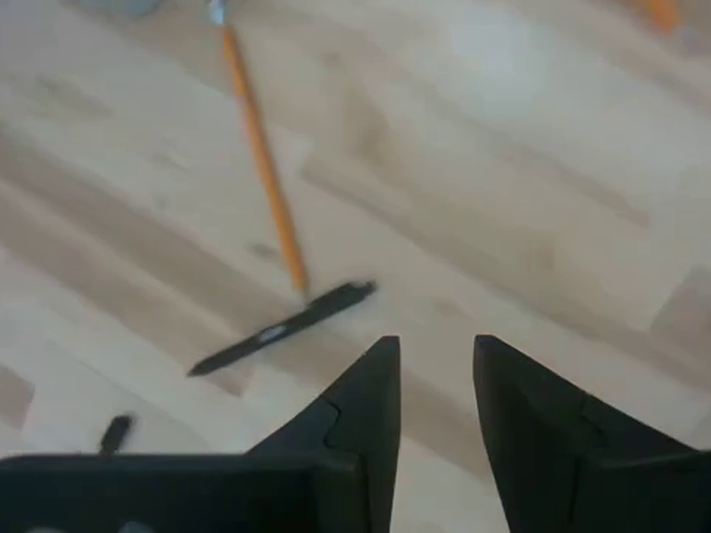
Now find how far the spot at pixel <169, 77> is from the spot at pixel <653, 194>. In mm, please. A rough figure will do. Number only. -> 285
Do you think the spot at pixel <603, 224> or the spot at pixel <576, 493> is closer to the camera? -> spot at pixel <576, 493>
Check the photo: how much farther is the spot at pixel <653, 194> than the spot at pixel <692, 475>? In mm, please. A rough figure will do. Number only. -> 198
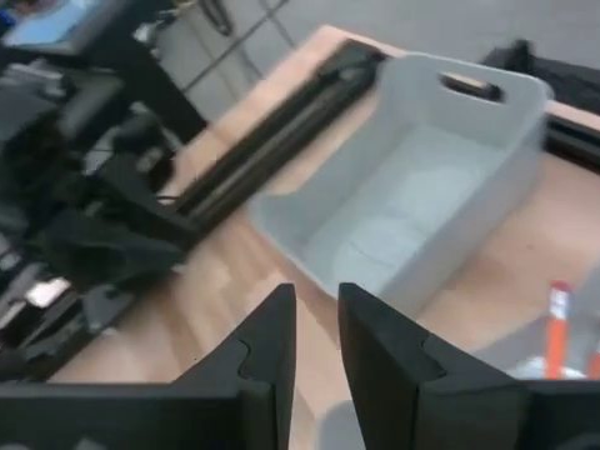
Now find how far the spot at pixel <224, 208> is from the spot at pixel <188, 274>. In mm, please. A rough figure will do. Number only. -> 83
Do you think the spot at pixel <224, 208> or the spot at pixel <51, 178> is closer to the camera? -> spot at pixel <51, 178>
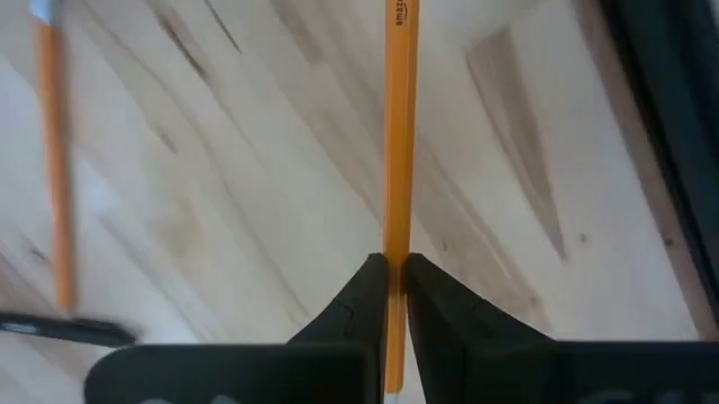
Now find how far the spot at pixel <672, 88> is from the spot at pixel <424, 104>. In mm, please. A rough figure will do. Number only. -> 84
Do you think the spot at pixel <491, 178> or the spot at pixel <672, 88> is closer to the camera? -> spot at pixel <672, 88>
